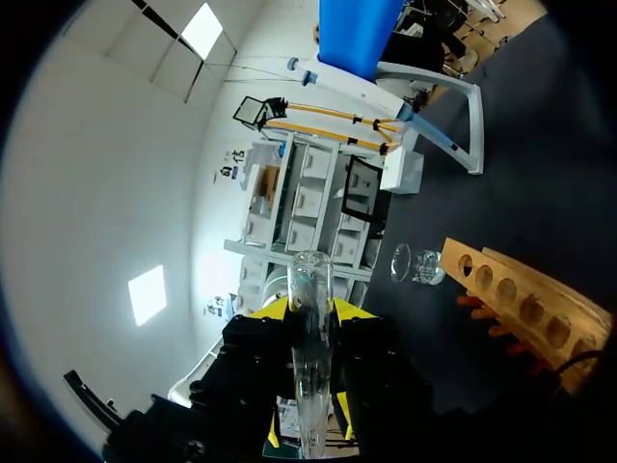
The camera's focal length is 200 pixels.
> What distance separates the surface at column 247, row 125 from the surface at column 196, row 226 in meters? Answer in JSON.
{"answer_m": 1.61}
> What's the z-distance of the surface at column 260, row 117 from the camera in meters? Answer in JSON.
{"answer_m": 1.52}
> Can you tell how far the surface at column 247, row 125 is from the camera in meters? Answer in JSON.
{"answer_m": 1.49}
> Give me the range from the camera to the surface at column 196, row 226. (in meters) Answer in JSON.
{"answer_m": 2.41}
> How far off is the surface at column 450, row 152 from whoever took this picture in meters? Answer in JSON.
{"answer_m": 0.23}
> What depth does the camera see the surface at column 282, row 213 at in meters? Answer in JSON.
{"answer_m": 2.24}
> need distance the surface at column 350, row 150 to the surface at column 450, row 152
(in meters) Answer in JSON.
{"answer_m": 1.94}
